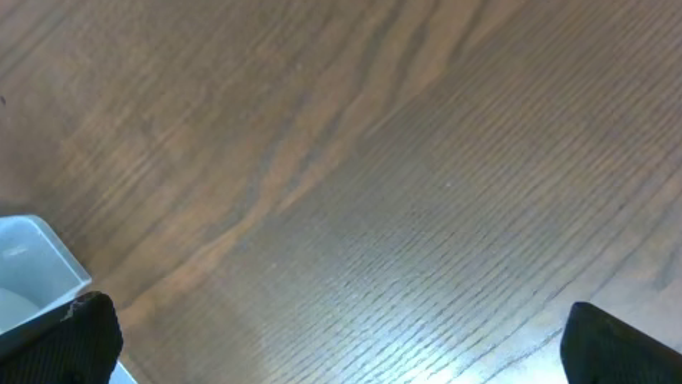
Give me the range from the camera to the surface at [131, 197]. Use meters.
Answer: Looks like 0.308 m.
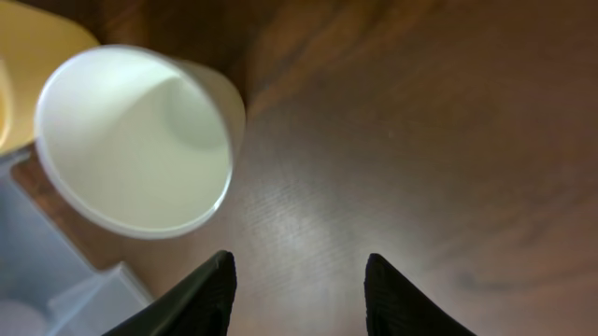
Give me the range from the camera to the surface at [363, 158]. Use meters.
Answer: Looks like 0.202 m.
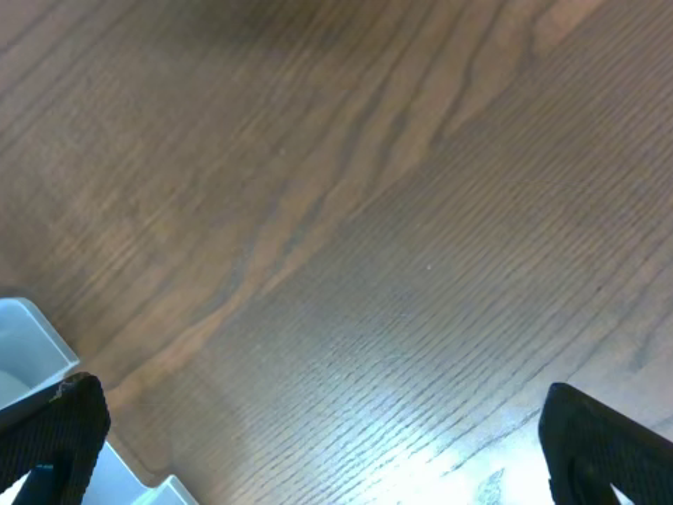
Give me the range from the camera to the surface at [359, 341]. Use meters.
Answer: Looks like 0.291 m.
